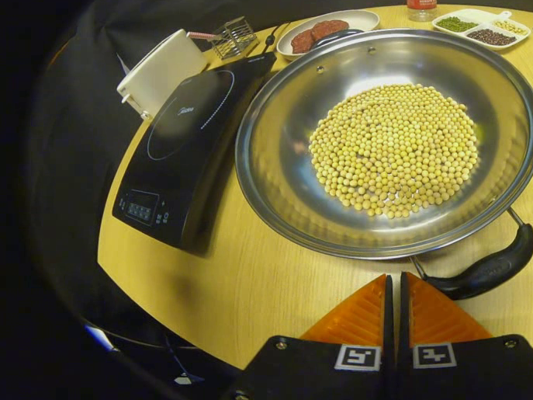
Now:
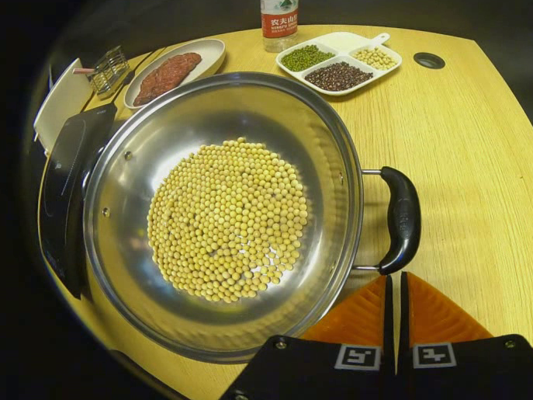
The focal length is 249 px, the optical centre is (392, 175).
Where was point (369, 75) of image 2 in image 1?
[513, 38]
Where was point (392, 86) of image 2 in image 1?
[530, 47]
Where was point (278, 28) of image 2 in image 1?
[425, 1]
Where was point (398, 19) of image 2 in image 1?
[509, 1]
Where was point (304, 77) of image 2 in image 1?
[467, 36]
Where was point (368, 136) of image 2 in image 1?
[531, 77]
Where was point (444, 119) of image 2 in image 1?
out of view
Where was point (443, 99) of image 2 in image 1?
out of view
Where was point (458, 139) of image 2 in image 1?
out of view
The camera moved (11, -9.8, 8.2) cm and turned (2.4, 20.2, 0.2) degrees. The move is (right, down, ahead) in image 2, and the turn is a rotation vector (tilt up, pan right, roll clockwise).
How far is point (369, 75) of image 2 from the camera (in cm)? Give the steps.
In image 1: (513, 38)
Lens distortion: too large to triangulate
Depth by eye ≈ 30.7 cm
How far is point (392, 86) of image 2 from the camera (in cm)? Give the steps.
In image 1: (530, 47)
Lens distortion: too large to triangulate
Depth by eye ≈ 32.0 cm
